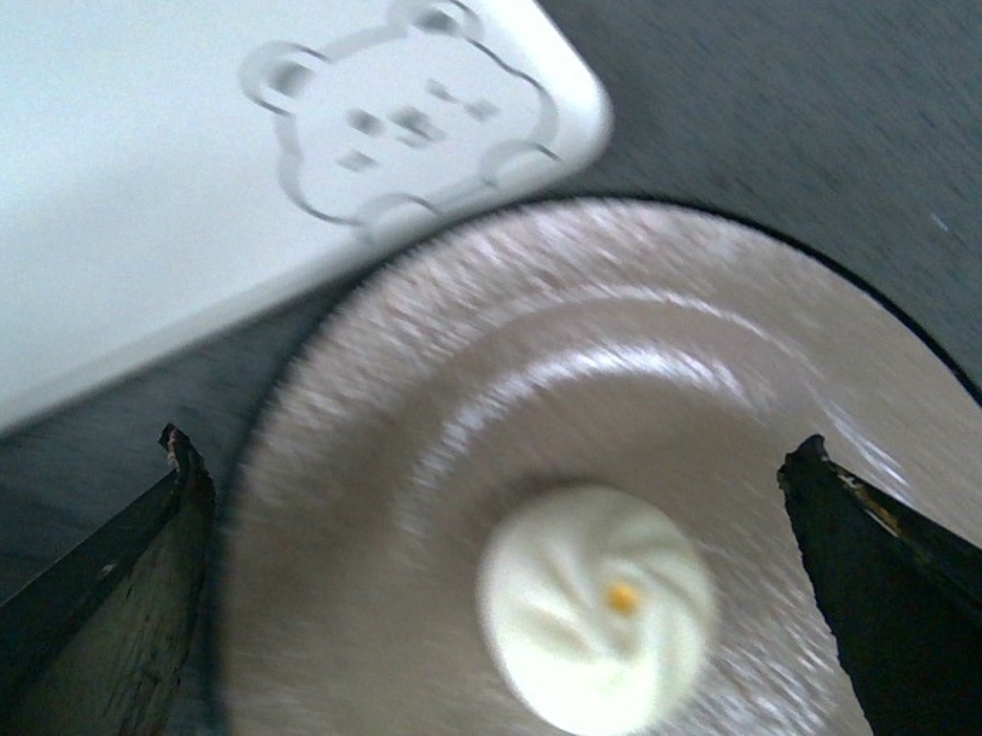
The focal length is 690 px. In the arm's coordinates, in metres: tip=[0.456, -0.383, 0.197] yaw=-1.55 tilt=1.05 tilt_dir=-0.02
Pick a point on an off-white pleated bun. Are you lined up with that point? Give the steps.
Off-white pleated bun: pixel (599, 607)
Where the gripper would land if lowered vertically: (428, 592)
Error right in the image ~ 0.043 m
Error up in the image ~ -0.005 m
Image right, in the arm's axes = (cos(yaw), sin(yaw)) = (cos(-1.55), sin(-1.55)) = (0.021, -1.000)
Image up, in the arm's axes = (-sin(yaw), cos(yaw)) = (1.000, 0.021)
Move = error right * image right + error up * image up = 0.043 * (0.021, -1.000) + (-0.005) * (1.000, 0.021) = (-0.004, -0.043) m
Goal = tip + move = (0.456, -0.383) + (-0.004, -0.043) = (0.452, -0.426) m
Length of the move = sqrt((-0.004)**2 + (-0.043)**2) = 0.043 m
Lined up (within 0.02 m)? 0.043 >= 0.02, so no
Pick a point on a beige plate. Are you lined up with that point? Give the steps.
Beige plate: pixel (429, 410)
Where the gripper would land if lowered vertically: (428, 592)
Error right in the image ~ -0.002 m
Error up in the image ~ 0.046 m
Image right, in the arm's axes = (cos(yaw), sin(yaw)) = (cos(-1.55), sin(-1.55)) = (0.021, -1.000)
Image up, in the arm's axes = (-sin(yaw), cos(yaw)) = (1.000, 0.021)
Move = error right * image right + error up * image up = -0.002 * (0.021, -1.000) + 0.046 * (1.000, 0.021) = (0.046, 0.003) m
Goal = tip + move = (0.456, -0.383) + (0.046, 0.003) = (0.502, -0.380) m
Length of the move = sqrt(0.046**2 + 0.003**2) = 0.046 m
Lined up (within 0.02 m)? 0.046 >= 0.02, so no
